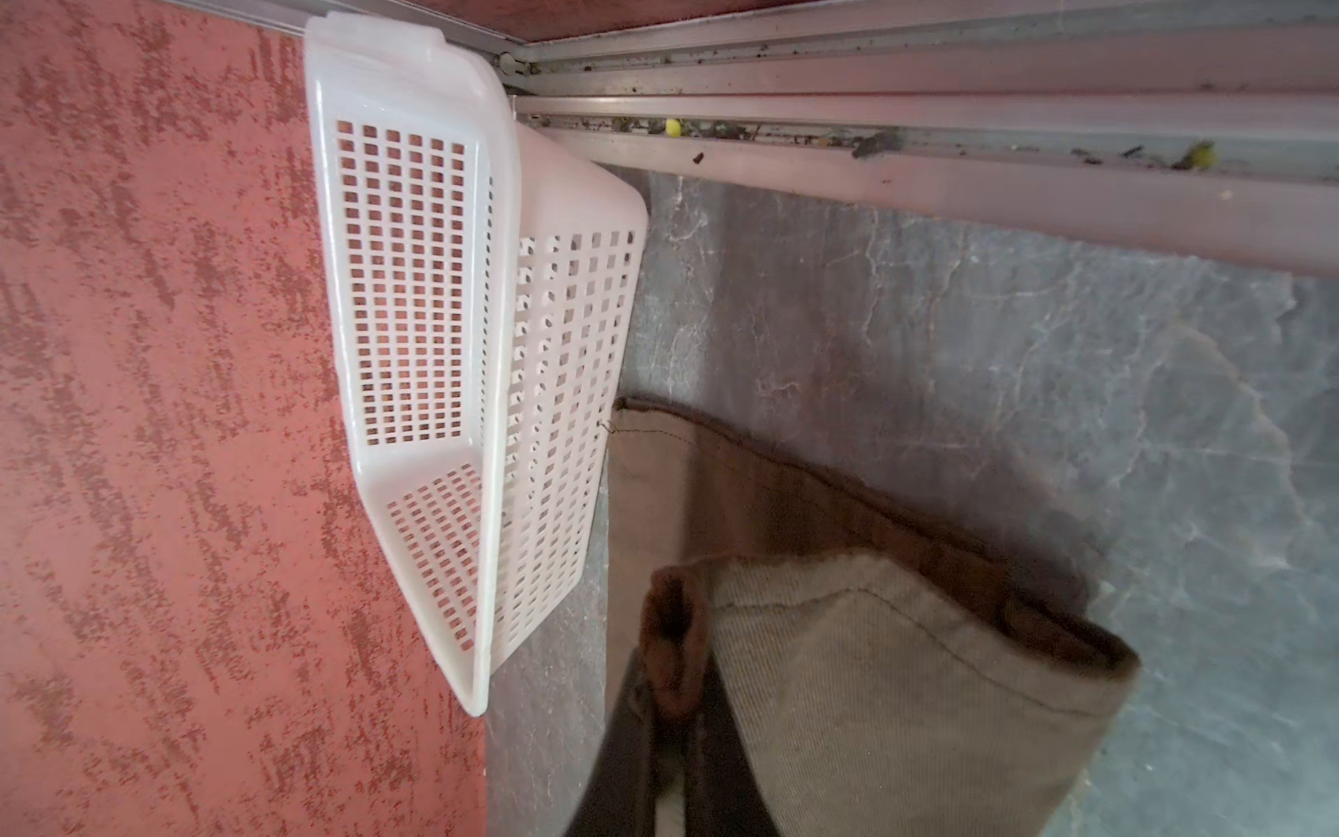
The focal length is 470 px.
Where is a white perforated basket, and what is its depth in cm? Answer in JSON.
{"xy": [495, 495], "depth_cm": 21.9}
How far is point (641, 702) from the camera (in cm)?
7.6
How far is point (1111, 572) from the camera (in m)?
0.144
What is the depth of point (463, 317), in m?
0.410
